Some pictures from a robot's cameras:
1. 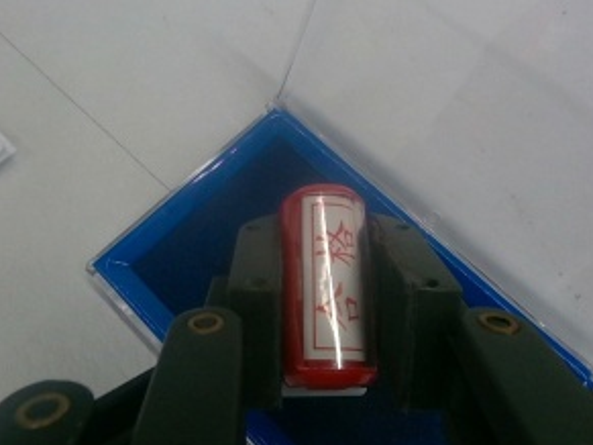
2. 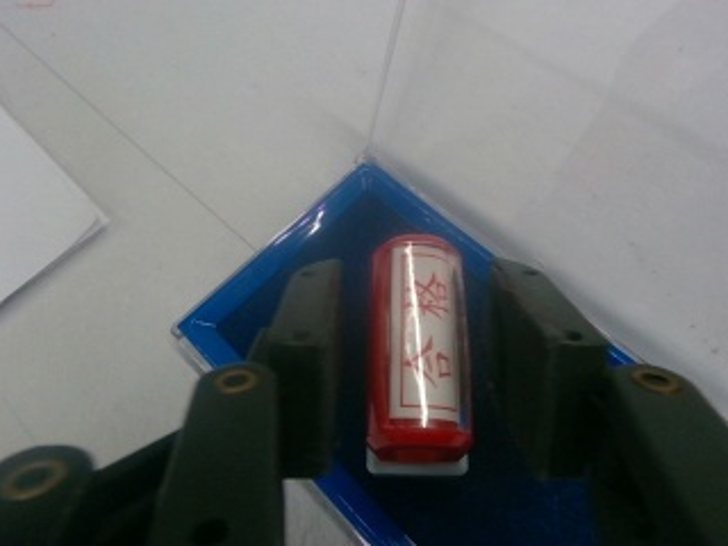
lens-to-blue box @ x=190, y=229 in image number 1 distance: 14.1 cm
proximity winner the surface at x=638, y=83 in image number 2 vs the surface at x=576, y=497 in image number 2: the surface at x=576, y=497 in image number 2
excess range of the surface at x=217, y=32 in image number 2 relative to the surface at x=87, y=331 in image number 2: 5.9 cm
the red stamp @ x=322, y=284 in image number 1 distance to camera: 9.3 cm
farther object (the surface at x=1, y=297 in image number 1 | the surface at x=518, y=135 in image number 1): the surface at x=518, y=135 in image number 1
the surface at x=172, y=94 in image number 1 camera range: 17.5 cm
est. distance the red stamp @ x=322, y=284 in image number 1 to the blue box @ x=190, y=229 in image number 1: 6.3 cm
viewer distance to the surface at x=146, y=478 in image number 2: 6.2 cm
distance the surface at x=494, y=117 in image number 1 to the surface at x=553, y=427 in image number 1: 15.3 cm
